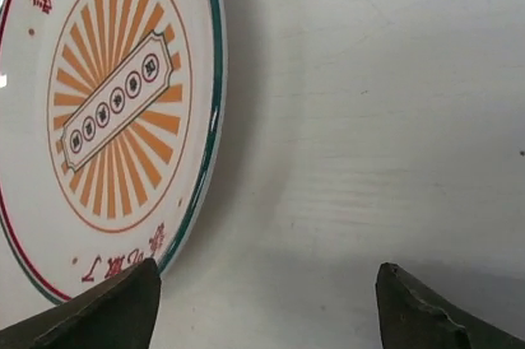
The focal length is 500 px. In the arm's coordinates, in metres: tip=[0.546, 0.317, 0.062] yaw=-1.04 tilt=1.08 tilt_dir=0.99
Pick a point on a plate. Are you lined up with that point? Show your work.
Plate: pixel (105, 65)
Where the gripper would land if lowered vertically: (320, 271)
Offset right in the picture ≈ -0.128 m
Offset up in the picture ≈ 0.096 m
Picture right, in the arm's axes = (cos(yaw), sin(yaw)) = (cos(-1.04), sin(-1.04)) = (0.506, -0.862)
Picture up, in the arm's axes = (-sin(yaw), cos(yaw)) = (0.862, 0.506)
Move = offset right × picture right + offset up × picture up = -0.128 × (0.506, -0.862) + 0.096 × (0.862, 0.506) = (0.018, 0.159) m
Goal = tip + move = (0.546, 0.317) + (0.018, 0.159) = (0.564, 0.476) m
Length of the move = √(0.018² + 0.159²) = 0.160 m
Lined up (within 0.02 m)? 0.160 ≥ 0.02, so no
